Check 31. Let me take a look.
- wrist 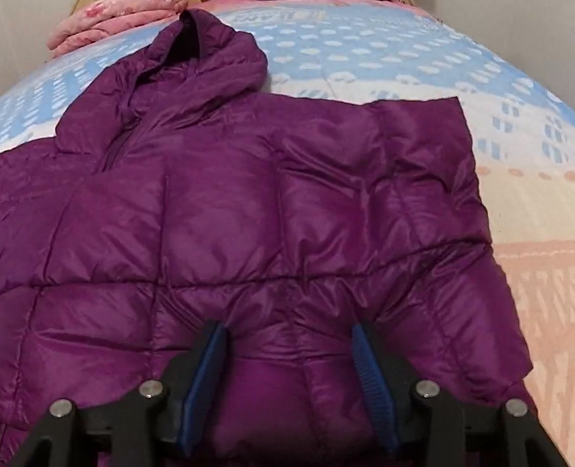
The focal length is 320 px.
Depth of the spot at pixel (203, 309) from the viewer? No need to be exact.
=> 12 centimetres.
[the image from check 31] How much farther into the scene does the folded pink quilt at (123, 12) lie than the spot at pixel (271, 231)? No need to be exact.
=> 76 centimetres.
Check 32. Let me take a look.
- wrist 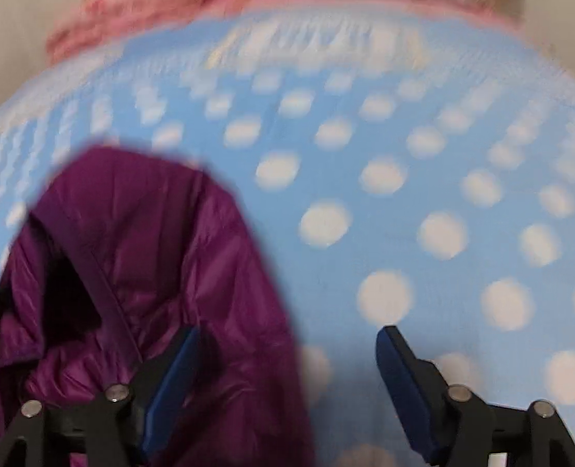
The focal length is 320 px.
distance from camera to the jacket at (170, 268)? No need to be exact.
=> 15 centimetres.
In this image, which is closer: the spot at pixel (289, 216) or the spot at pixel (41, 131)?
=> The spot at pixel (289, 216).
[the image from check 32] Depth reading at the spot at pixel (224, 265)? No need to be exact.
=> 15 centimetres.
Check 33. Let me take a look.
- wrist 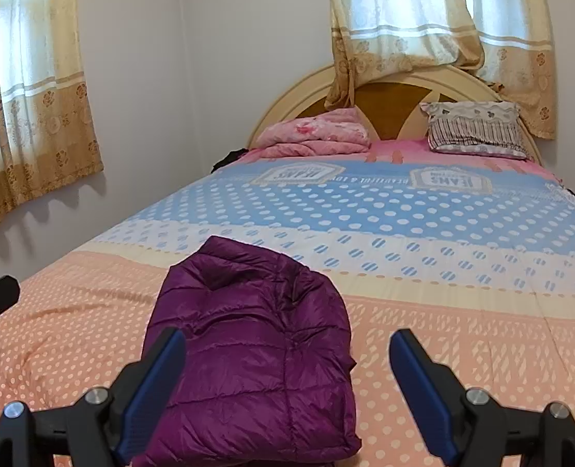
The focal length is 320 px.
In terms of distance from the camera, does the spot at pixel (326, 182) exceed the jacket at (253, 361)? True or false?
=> True.
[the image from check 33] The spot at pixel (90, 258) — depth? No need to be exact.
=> 74 centimetres.
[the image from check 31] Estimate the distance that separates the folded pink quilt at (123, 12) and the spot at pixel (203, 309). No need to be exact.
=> 134 centimetres.
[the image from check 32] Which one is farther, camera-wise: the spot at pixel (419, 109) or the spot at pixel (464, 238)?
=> The spot at pixel (419, 109).
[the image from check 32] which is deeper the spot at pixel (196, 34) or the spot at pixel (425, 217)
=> The spot at pixel (196, 34).
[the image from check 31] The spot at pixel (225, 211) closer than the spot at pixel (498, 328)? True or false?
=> False.
